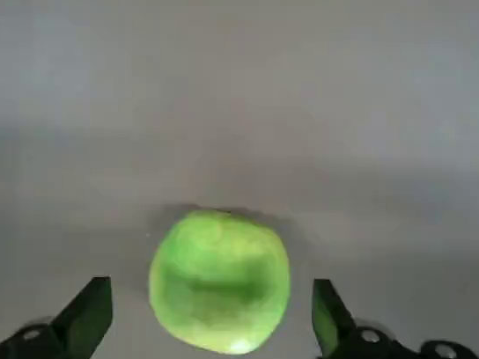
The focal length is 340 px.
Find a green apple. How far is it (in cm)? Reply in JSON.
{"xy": [219, 277], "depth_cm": 17.7}
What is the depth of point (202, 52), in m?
0.22
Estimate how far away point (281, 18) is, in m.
0.22
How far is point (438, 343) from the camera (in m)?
0.09
